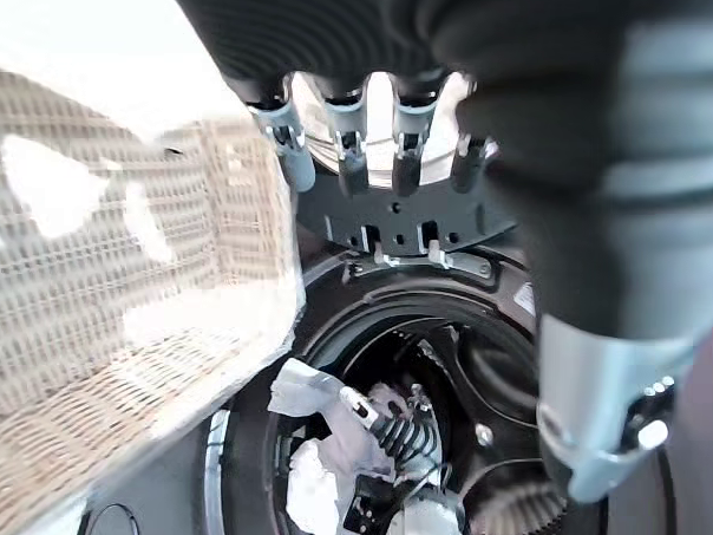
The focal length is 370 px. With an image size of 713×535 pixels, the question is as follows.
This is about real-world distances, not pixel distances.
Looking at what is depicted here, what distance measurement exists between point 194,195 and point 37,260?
115mm

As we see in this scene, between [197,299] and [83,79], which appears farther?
[197,299]

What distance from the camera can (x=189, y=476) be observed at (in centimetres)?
45.3

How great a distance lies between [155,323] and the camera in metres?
0.30

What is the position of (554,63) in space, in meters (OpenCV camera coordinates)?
(0.026, -0.026, 0.049)

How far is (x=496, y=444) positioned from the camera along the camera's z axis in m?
0.68

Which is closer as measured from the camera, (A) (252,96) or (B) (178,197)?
(A) (252,96)

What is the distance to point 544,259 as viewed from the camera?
6.6 centimetres

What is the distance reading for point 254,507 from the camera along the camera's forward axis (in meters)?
0.42

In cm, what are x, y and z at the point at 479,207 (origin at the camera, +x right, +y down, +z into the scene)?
(11.2, -5.5, 33.6)

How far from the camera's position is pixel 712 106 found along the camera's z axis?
0.151 feet

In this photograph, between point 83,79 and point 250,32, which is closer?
point 250,32

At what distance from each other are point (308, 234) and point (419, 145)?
32.5 cm

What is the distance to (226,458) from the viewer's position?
454 mm

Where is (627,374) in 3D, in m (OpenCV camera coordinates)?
(0.050, 0.020, 0.067)

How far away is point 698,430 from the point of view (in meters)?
0.26

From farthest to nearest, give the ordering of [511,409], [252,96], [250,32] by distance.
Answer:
[511,409]
[252,96]
[250,32]

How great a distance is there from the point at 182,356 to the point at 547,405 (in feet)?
0.98

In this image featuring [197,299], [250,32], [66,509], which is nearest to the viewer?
[250,32]

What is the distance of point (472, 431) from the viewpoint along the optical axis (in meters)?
0.71

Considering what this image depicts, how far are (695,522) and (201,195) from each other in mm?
438

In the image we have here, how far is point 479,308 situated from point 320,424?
0.25 metres

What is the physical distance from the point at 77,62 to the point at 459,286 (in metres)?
0.35
